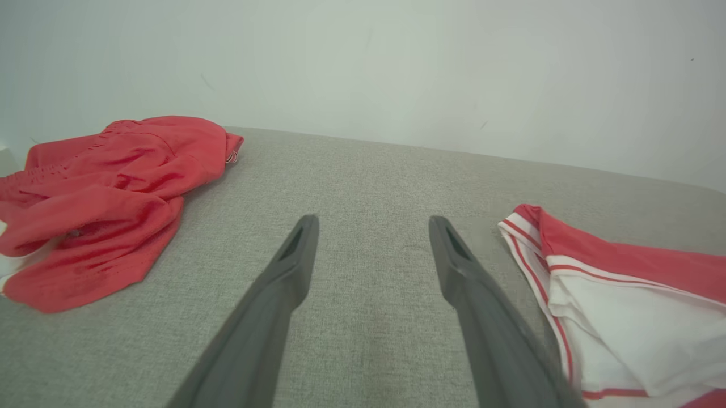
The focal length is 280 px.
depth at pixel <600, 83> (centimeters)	53
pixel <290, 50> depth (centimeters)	50
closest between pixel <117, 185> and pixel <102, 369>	pixel <102, 369>
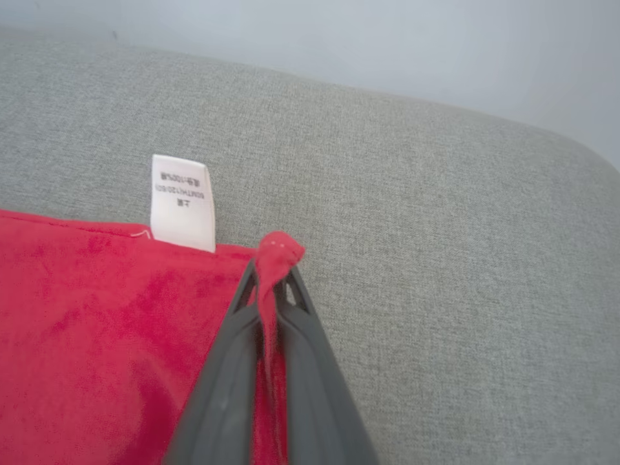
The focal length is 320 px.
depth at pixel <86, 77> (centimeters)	19
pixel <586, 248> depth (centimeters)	20
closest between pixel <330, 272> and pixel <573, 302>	pixel <330, 272>
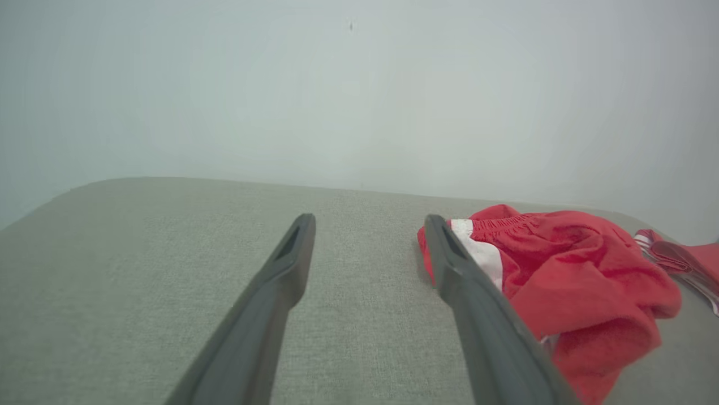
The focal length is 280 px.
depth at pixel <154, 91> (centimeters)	49
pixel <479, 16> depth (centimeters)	51
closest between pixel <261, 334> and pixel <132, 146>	pixel <261, 334>
